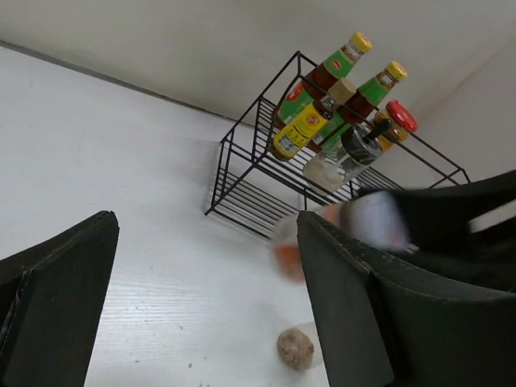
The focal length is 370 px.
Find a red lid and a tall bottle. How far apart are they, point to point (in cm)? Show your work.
Red lid: pixel (399, 113), depth ≈ 60.3 cm
Tall bottle: pixel (335, 68), depth ≈ 54.1 cm
Offset across the image ≈ 13.8 cm
Depth offset = 60.3 − 54.1 = 6.2 cm
Distance = √(offset across the image² + depth offset²) = √(13.8² + 6.2²) = 15.1 cm
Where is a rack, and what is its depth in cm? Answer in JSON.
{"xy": [240, 198], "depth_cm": 68.5}
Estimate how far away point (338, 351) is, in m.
0.099
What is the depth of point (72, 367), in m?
0.103
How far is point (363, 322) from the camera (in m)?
0.082
